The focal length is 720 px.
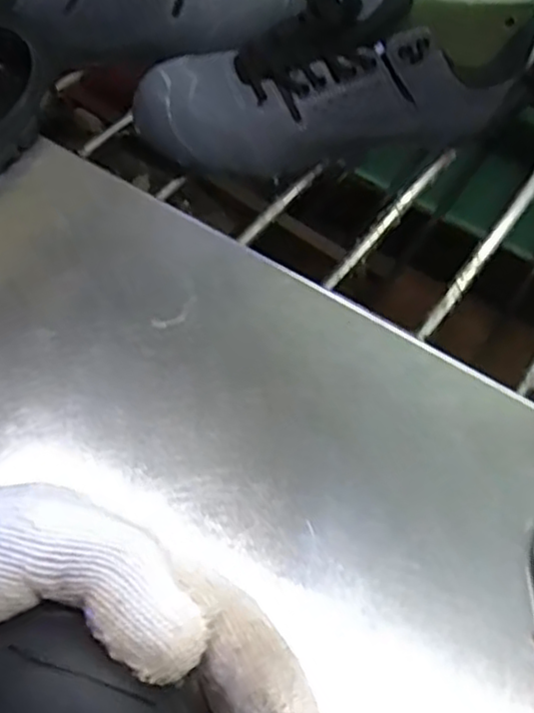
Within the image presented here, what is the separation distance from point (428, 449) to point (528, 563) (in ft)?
0.241

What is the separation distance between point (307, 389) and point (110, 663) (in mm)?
219

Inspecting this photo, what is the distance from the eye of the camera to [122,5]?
527mm

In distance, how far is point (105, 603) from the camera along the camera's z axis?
0.674 feet

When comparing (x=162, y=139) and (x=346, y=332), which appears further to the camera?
(x=162, y=139)

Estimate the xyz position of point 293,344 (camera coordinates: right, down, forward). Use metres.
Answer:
(0.016, -0.007, 0.418)

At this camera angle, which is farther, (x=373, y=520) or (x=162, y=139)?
(x=162, y=139)

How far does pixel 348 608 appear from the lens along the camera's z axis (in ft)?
1.089

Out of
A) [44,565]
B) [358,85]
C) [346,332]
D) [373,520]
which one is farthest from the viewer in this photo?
[358,85]

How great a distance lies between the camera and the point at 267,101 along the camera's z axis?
19.04 inches

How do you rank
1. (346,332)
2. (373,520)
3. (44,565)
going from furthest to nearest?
(346,332) > (373,520) > (44,565)

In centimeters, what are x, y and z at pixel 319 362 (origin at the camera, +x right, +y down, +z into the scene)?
(3.0, 0.4, 41.1)

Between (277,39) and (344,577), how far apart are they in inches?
13.53

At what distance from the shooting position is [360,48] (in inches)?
18.17

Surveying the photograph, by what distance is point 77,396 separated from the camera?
15.29 inches

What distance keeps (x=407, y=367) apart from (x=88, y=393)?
179 millimetres

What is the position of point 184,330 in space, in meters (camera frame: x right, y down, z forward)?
(-0.048, -0.015, 0.418)

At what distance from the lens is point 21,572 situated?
0.214 m

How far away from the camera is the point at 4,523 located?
0.217 metres

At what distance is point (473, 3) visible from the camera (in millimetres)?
472

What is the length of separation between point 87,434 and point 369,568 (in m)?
0.158

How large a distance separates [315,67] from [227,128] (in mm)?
71

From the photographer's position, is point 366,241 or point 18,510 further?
point 366,241
